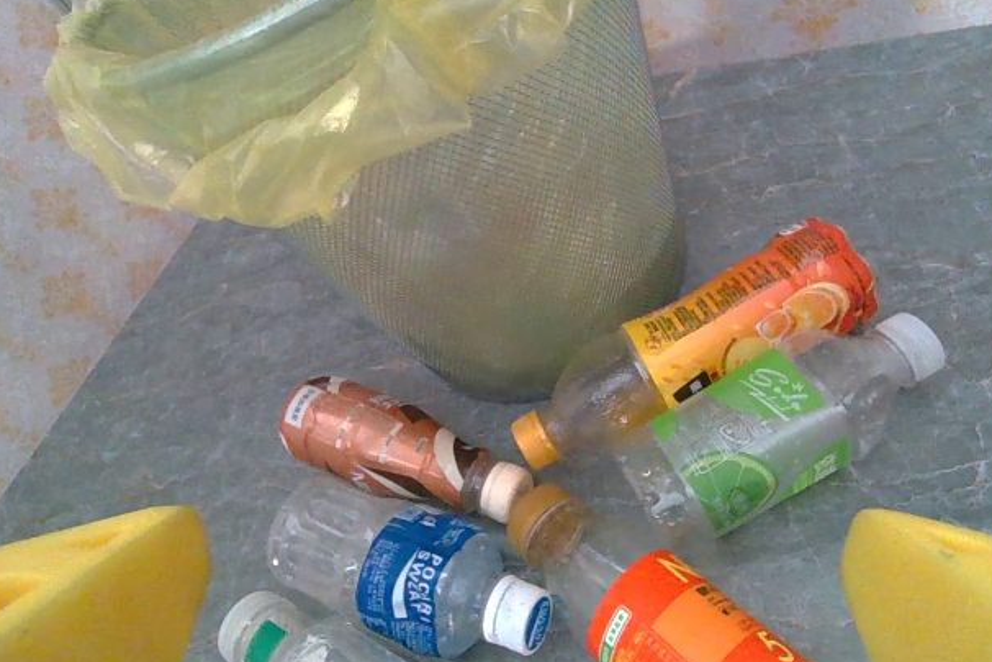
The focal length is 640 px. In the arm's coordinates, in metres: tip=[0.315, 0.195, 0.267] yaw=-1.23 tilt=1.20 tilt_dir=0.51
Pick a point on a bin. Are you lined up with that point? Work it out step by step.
Bin: at (485, 222)
Going straight down, the gripper lands: below the picture
Offset right in the picture ≈ -0.060 m
Offset up in the picture ≈ 0.187 m
Picture right, in the arm's axes = (cos(yaw), sin(yaw)) = (cos(-1.23), sin(-1.23)) = (0.334, -0.942)
Picture up, in the arm's axes = (-sin(yaw), cos(yaw)) = (0.942, 0.334)
Move = offset right × picture right + offset up × picture up = -0.060 × (0.334, -0.942) + 0.187 × (0.942, 0.334) = (0.156, 0.119) m
Target = tip + move = (0.315, 0.195) + (0.156, 0.119) = (0.471, 0.314) m
Length of the move = √(0.156² + 0.119²) = 0.196 m
Lined up (within 0.02 m)? 0.196 ≥ 0.02, so no
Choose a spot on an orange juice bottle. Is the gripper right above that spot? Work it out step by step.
Orange juice bottle: at (747, 317)
Going straight down, the gripper lands: below the picture
Offset right in the picture ≈ 0.042 m
Offset up in the picture ≈ 0.171 m
Picture right, in the arm's axes = (cos(yaw), sin(yaw)) = (cos(-1.23), sin(-1.23)) = (0.334, -0.942)
Picture up, in the arm's axes = (-sin(yaw), cos(yaw)) = (0.942, 0.334)
Move = offset right × picture right + offset up × picture up = 0.042 × (0.334, -0.942) + 0.171 × (0.942, 0.334) = (0.175, 0.018) m
Target = tip + move = (0.315, 0.195) + (0.175, 0.018) = (0.490, 0.213) m
Length of the move = √(0.175² + 0.018²) = 0.176 m
Lined up (within 0.02 m)? 0.176 ≥ 0.02, so no
